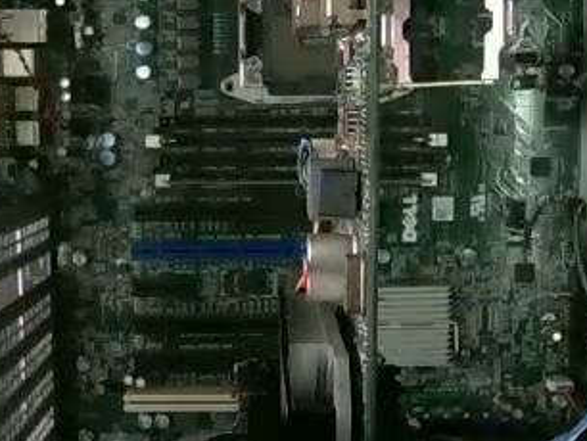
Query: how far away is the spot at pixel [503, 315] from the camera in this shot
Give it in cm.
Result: Looks like 41.9cm.
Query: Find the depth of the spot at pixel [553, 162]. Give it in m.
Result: 0.409m from the camera.
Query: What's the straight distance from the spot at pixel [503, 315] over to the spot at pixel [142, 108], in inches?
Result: It's about 8.9in.
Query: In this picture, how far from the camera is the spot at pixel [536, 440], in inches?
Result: Roughly 16.8in from the viewpoint.
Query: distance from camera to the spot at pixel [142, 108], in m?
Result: The spot at pixel [142, 108] sits about 0.399m away.
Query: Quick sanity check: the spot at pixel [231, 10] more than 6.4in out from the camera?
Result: yes
